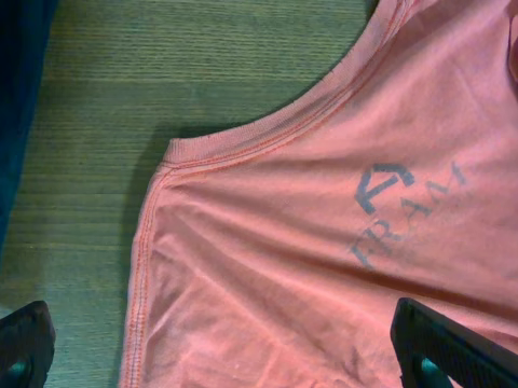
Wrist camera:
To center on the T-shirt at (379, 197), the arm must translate right.
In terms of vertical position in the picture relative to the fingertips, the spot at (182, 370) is further down.
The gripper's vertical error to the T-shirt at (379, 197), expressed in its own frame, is 32 mm down.
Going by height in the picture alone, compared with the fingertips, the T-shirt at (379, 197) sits higher.
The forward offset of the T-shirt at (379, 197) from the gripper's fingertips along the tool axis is 138 mm.
